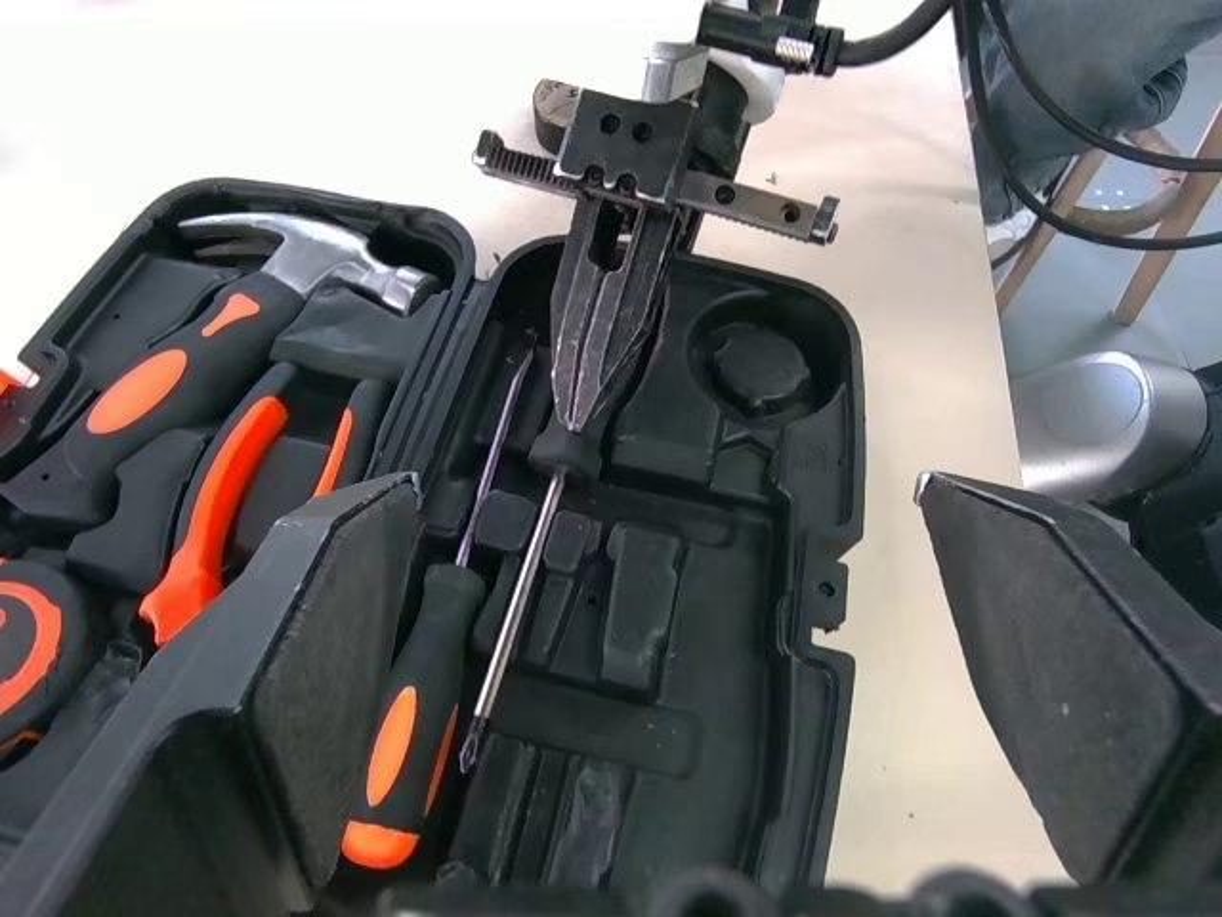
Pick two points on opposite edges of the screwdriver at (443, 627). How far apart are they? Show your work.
Actual span ≈ 15.1 cm
Edge pixels: (376, 867), (517, 365)
Span in the image = √((517 − 376)² + (867 − 365)²) = 521 px
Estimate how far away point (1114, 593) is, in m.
0.066
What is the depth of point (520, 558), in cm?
22.1
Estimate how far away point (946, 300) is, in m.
0.292
